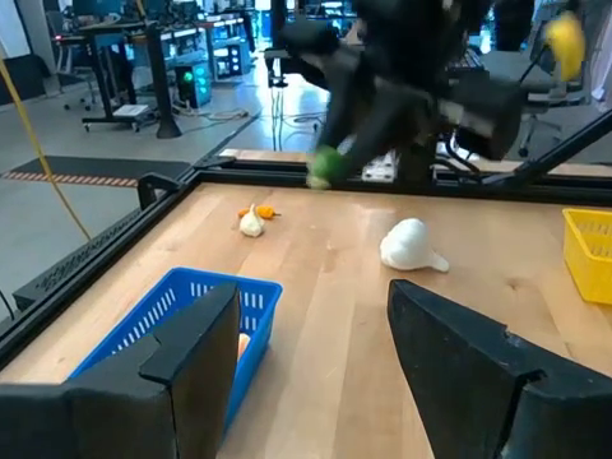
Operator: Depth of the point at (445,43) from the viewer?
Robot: approx. 270 millimeters
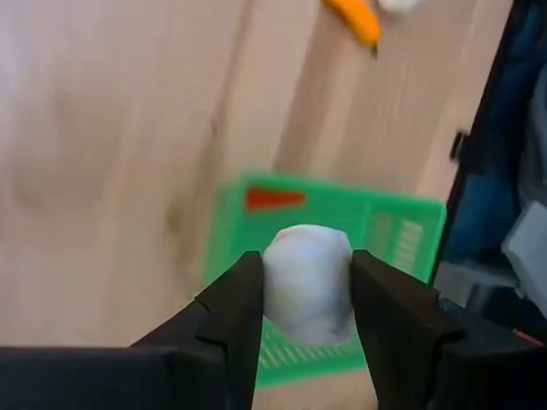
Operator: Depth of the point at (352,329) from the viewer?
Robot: approx. 102 millimeters
